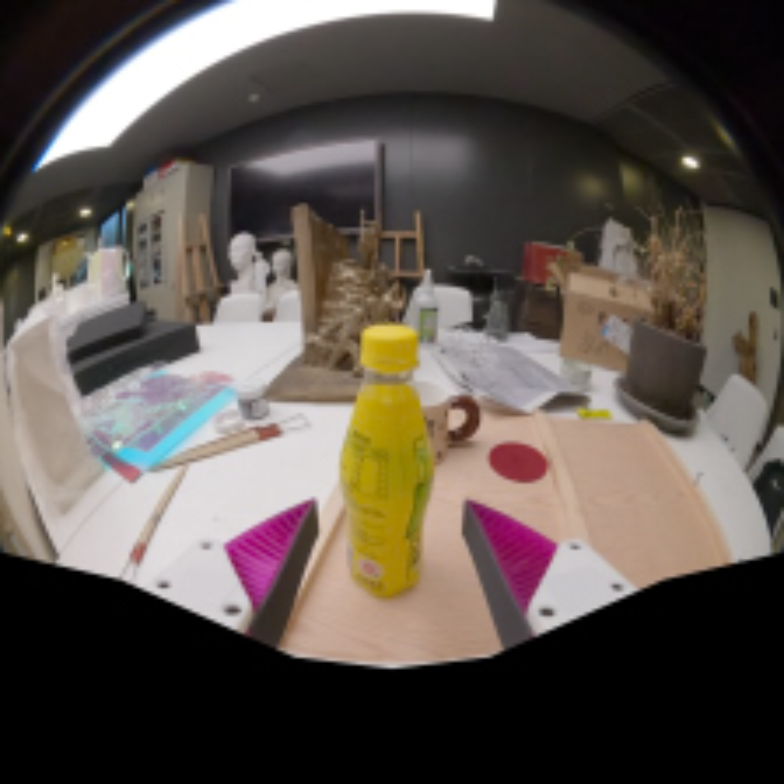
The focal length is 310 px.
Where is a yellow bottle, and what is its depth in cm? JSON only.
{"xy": [386, 460], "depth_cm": 16.6}
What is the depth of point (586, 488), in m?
0.34
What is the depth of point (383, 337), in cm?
15.2
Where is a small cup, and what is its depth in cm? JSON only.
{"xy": [439, 421], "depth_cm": 38.4}
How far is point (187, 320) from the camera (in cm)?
222.5
